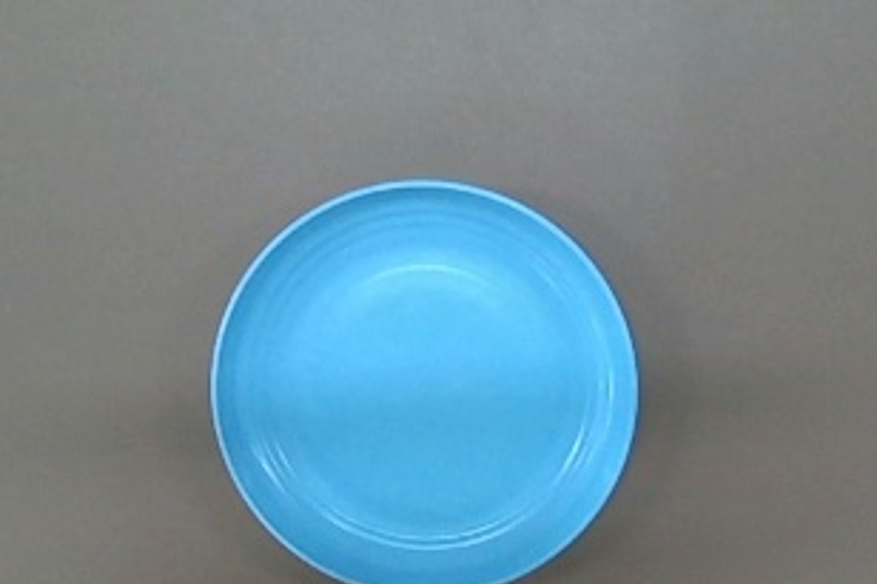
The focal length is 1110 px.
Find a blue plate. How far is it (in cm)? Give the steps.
Position in the image: (425, 366)
Endpoints: (275, 240), (573, 538)
Apparent span = sqrt((573 - 275)^2 + (538 - 240)^2) = 421 px
True span: about 19.5 cm
Distance = focal length * true span / apparent span = 1110 * 19.5 / 421 = 51.4 cm
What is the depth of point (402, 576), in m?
0.53
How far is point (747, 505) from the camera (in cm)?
54.1
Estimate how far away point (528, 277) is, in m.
0.51
